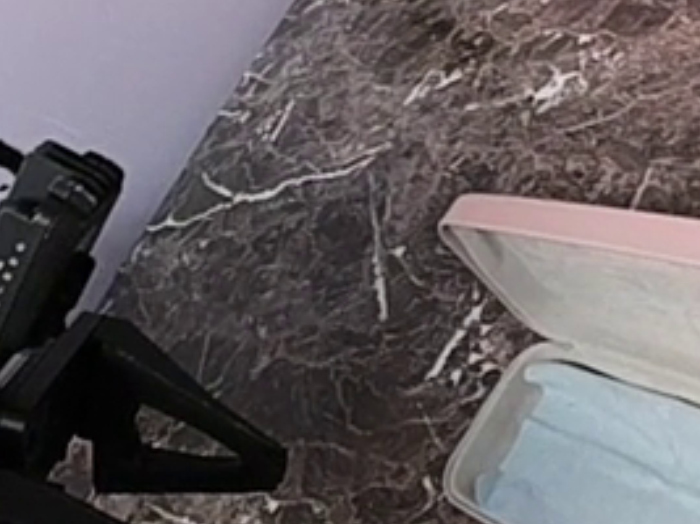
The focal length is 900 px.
Q: Can you tell how far the spot at pixel 1,255 is from the camera?
A: 8.7 inches
Q: How far apart, point to point, are the spot at pixel 1,255 and the spot at pixel 197,462?
A: 4.6 inches
Q: Please tell me the depth of the spot at pixel 197,462 as seen from the camera.
A: 12.0 inches
Q: How long would a straight line from the spot at pixel 402,53 to the spot at pixel 664,373 be?
A: 14.0 inches
